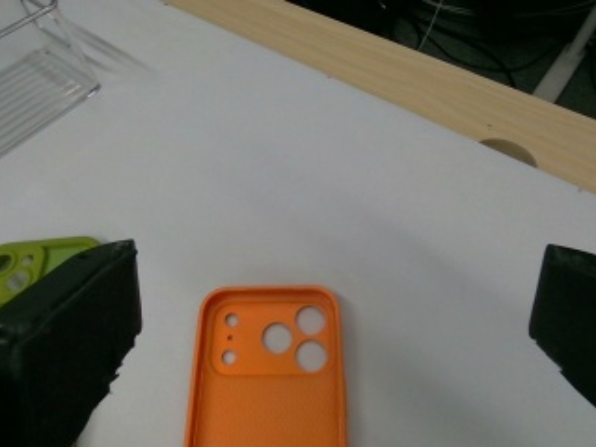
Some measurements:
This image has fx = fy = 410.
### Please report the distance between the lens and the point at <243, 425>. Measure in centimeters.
19.6 cm

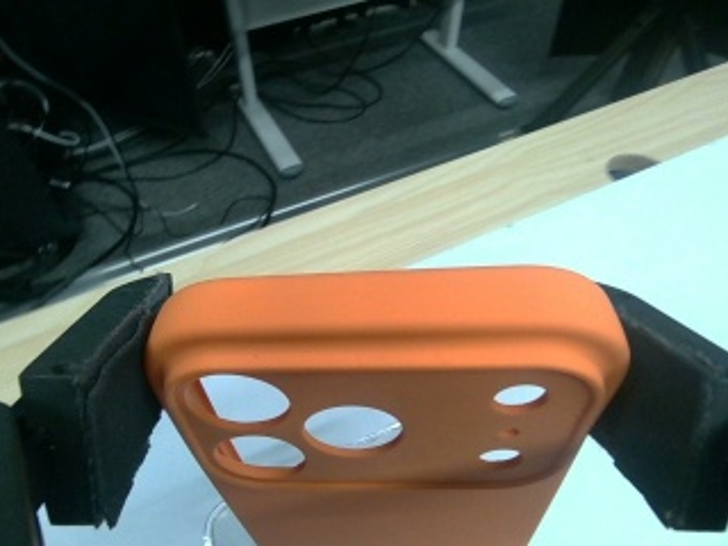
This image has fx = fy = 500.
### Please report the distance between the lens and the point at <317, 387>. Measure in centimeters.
7.4 cm

